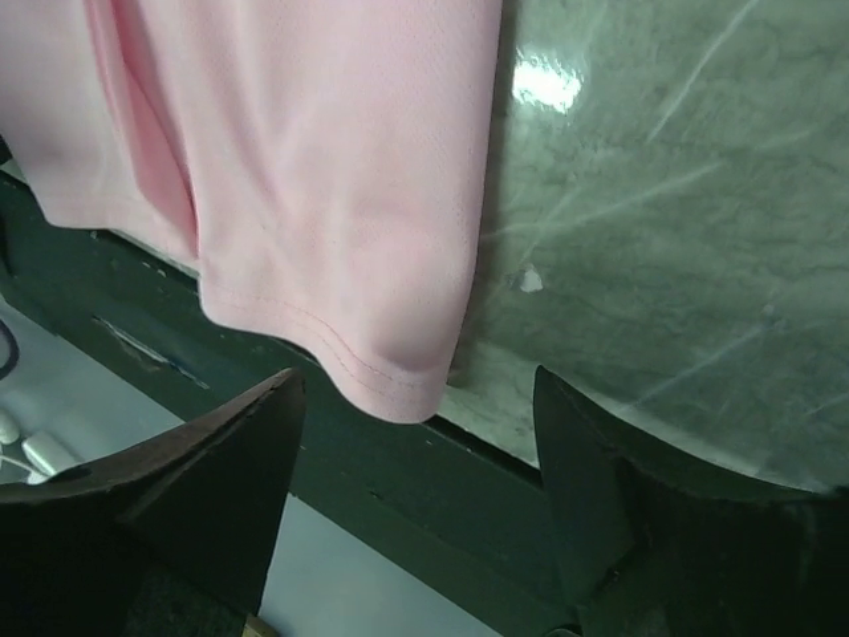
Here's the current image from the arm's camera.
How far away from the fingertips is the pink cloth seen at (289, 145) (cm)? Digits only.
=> 9
